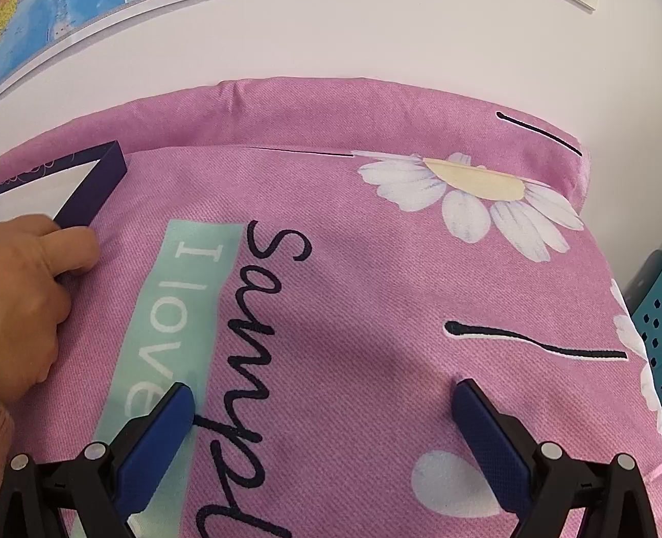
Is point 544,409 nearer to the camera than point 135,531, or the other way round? point 135,531
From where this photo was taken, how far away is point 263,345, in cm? 12.1 cm
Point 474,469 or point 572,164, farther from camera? point 572,164
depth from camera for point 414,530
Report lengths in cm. 7.5 cm
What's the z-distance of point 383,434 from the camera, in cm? 9.8 cm
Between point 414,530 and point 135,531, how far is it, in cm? 10.1 cm
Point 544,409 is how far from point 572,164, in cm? 26.9 cm
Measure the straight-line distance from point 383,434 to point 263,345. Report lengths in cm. 5.8 cm
